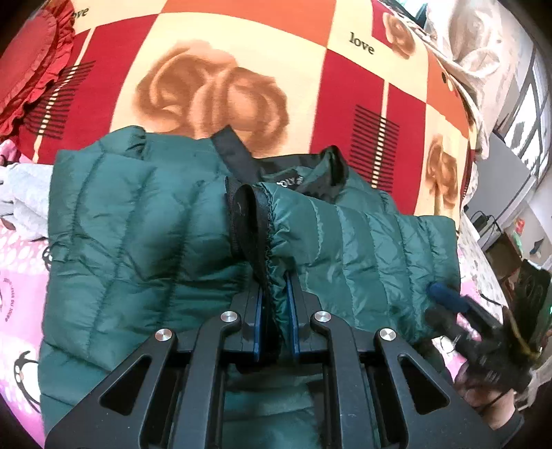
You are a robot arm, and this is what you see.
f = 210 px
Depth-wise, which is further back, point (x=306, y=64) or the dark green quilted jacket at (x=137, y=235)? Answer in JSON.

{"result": "point (x=306, y=64)"}

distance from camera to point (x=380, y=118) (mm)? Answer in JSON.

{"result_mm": 303}

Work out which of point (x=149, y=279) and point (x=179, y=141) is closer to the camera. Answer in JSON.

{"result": "point (x=149, y=279)"}

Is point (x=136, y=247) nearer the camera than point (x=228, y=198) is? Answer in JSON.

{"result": true}

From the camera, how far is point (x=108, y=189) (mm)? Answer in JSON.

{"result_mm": 129}

